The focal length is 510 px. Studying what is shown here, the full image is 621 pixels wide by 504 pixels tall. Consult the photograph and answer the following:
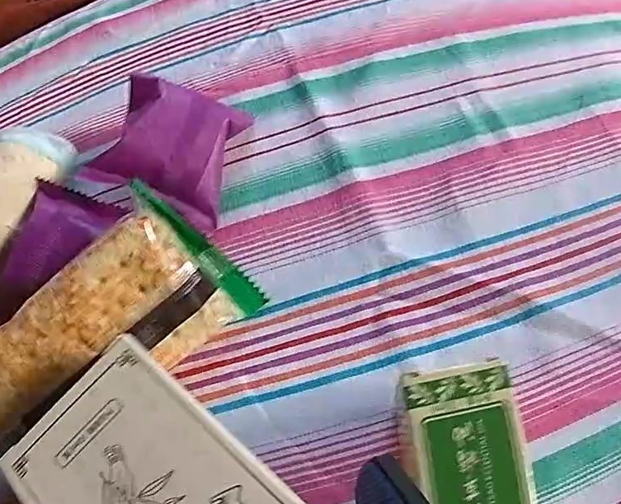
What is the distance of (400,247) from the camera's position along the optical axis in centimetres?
18.3

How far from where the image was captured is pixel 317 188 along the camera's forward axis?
200mm

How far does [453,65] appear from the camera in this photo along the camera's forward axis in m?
0.227

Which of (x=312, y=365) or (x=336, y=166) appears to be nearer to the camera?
(x=312, y=365)

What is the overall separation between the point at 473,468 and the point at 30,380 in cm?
13.1

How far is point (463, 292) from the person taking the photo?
0.173 m

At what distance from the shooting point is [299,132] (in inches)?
8.49

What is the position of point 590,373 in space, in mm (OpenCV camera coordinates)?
(100, 37, 153)

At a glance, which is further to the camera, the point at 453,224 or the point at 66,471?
the point at 453,224

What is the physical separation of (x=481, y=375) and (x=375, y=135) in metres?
0.116

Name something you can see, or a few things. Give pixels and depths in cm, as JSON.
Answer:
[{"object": "striped cloth", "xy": [548, 86], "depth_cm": 21.8}, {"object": "cracker packet", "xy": [86, 324], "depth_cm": 14.1}]

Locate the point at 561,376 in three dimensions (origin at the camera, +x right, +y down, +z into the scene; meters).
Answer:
(0.088, 0.038, 0.155)

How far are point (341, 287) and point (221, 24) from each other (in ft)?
0.563

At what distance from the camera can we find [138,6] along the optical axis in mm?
284

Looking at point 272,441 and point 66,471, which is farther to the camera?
point 272,441

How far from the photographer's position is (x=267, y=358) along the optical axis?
0.167 meters

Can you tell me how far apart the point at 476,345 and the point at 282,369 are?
0.219 ft

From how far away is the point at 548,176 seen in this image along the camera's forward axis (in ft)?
0.634
